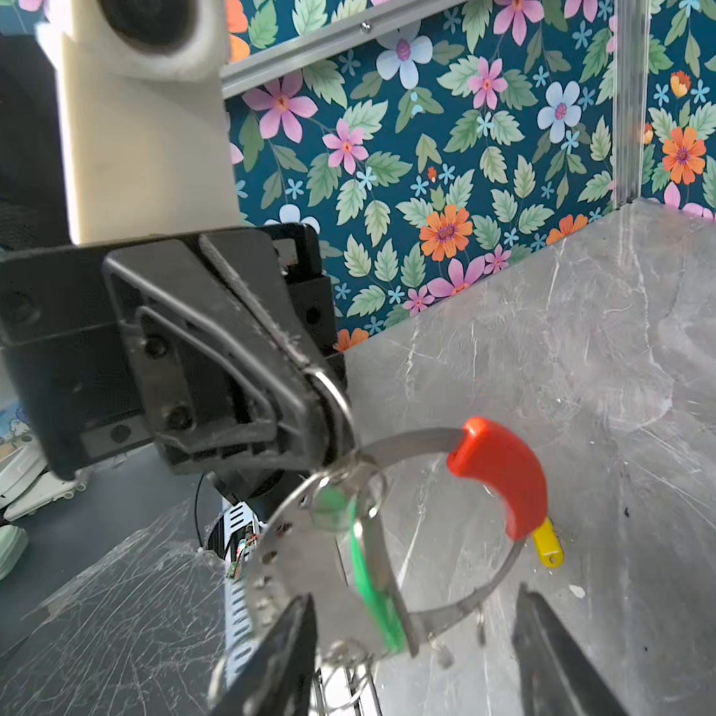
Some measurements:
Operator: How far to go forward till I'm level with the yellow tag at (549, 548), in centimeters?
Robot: 22.1 cm.
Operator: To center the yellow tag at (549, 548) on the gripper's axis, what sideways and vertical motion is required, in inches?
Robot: 5.0 in right; 9.1 in down.
